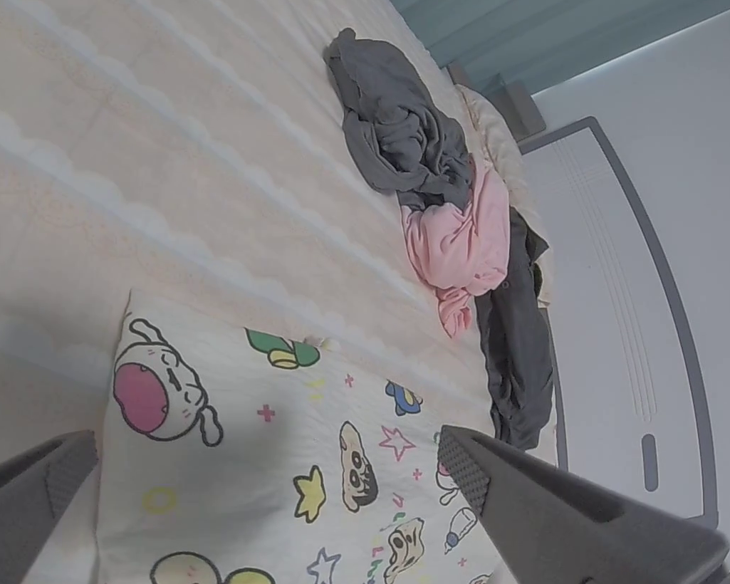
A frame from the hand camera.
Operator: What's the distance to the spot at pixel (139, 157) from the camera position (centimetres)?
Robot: 15.9
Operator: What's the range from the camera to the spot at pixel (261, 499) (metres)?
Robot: 0.139
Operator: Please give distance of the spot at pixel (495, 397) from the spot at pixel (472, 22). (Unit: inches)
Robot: 58.2
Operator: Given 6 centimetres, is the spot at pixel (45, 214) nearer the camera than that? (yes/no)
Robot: no
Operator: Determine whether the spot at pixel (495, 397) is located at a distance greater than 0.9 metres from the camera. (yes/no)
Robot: no
